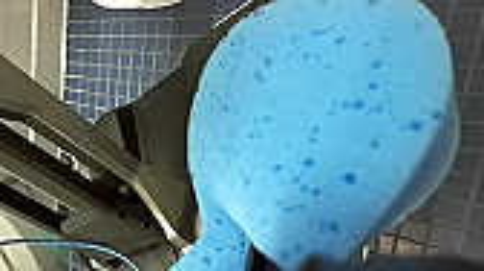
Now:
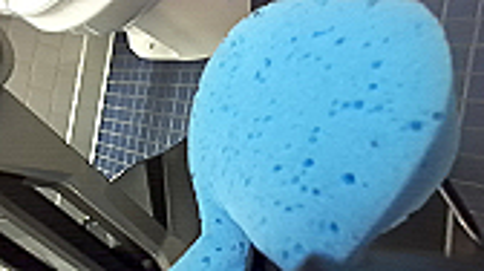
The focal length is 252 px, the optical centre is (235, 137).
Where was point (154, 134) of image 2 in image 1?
[125, 88]
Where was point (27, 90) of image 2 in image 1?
out of view
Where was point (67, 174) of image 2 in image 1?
[37, 106]
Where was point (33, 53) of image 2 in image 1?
out of view
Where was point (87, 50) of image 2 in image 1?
[39, 2]
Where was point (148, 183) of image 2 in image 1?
[122, 130]
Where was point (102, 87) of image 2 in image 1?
[63, 42]
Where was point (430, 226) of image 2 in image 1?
hidden
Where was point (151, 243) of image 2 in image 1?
[127, 169]
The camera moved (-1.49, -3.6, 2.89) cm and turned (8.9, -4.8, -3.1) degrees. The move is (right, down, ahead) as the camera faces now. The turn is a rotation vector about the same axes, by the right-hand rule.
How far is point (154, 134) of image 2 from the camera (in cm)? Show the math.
Match in image 1: (125, 88)
Lens distortion: small
With the camera's turn undone = (125, 88) rotated by (-8.9, 4.8, 3.1) degrees = (153, 124)
Parallax in y = 124 − 134 = -10 px
Pixels from centre = 124 − 137 = -13 px
Depth = (focal length × move down − pixels from centre × move ahead) ÷ parallax = (252 × (-3.6) − (-13) × 2.89) ÷ (-10) = (-907.2 − (-37.57)) ÷ (-10) = -869.63 ÷ (-10) = 87.0 cm
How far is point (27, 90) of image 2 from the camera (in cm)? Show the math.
Match in image 1: out of view, so can't triangulate
Depth ≈ 80.6 cm
